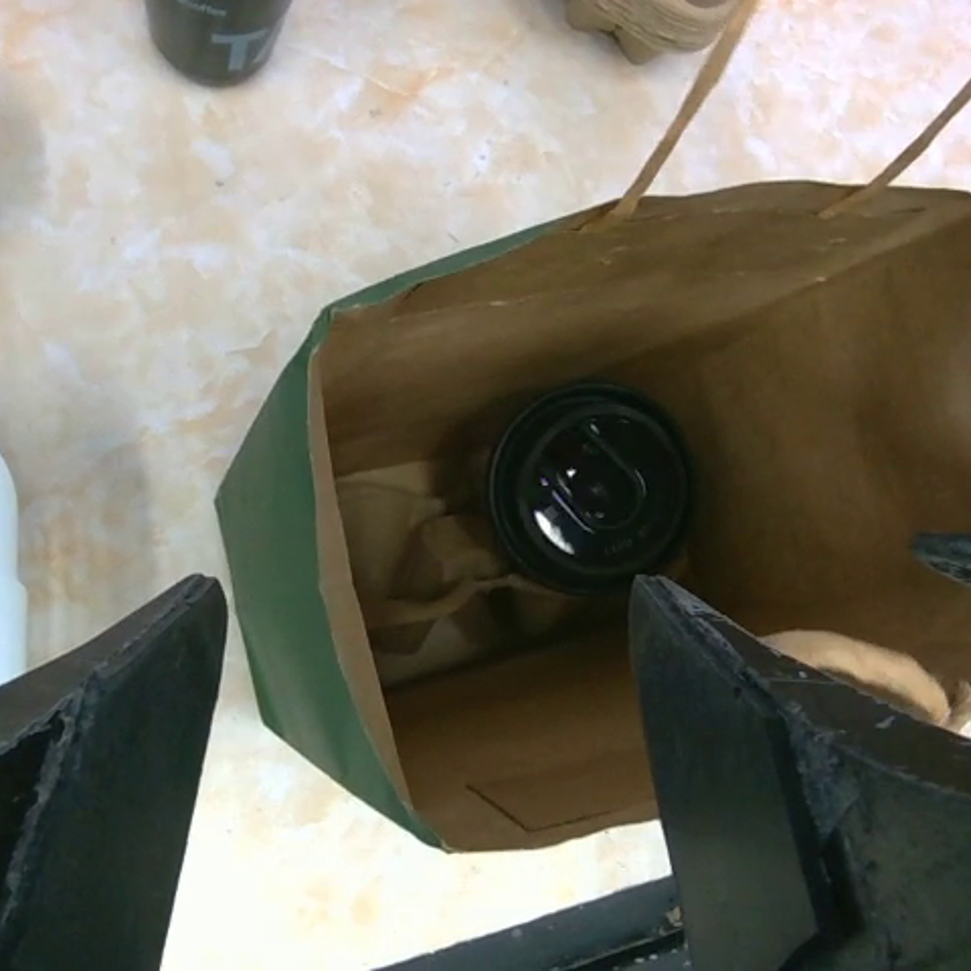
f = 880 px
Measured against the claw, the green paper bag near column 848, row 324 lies right.
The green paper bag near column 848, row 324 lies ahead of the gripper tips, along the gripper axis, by 15.7 centimeters.
